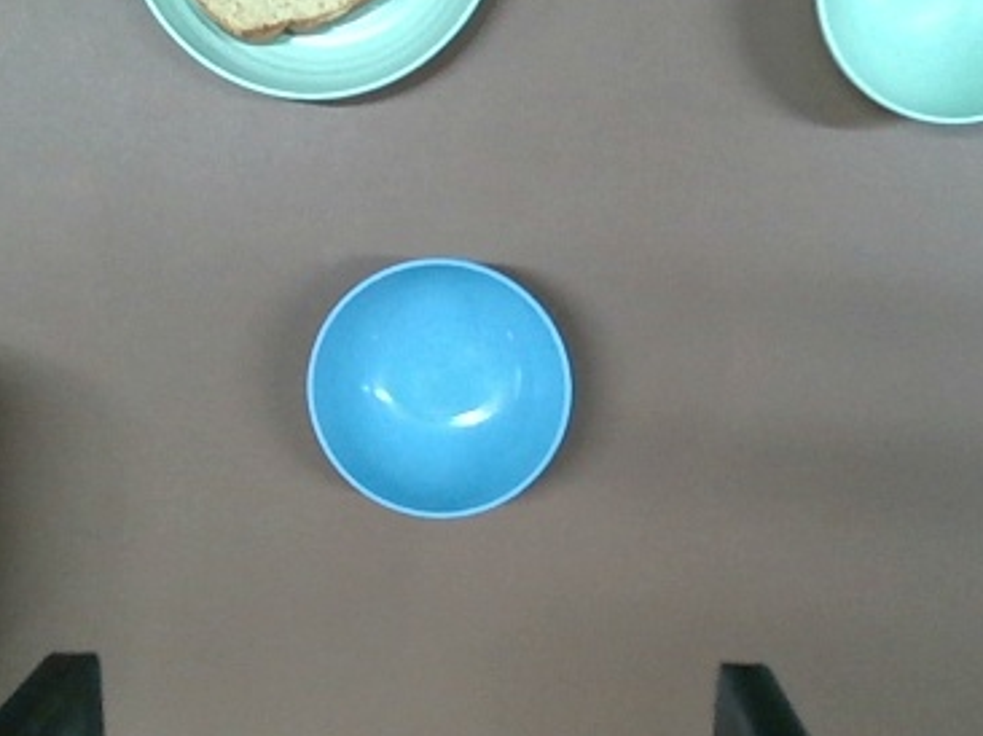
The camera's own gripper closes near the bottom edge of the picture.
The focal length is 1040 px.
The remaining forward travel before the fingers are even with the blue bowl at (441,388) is 41.9 cm.
